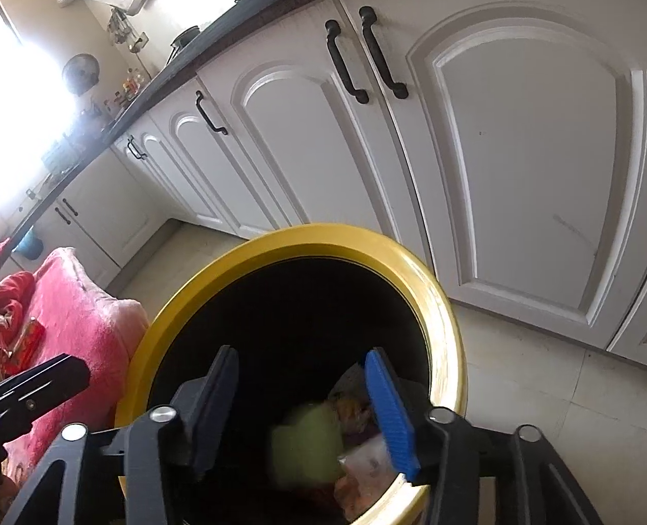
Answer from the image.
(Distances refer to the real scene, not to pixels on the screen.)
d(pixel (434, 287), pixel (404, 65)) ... 0.29 meters
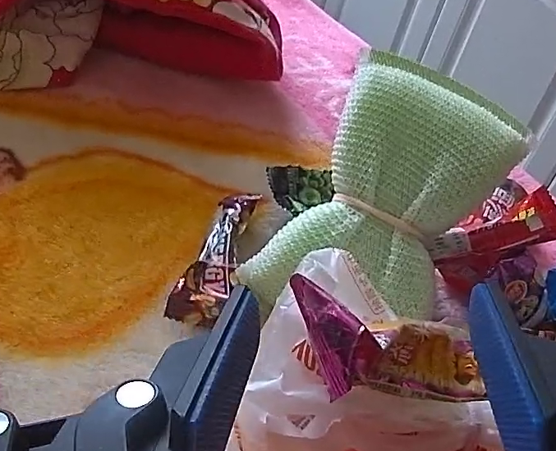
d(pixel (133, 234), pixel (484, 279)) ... 0.17 meters
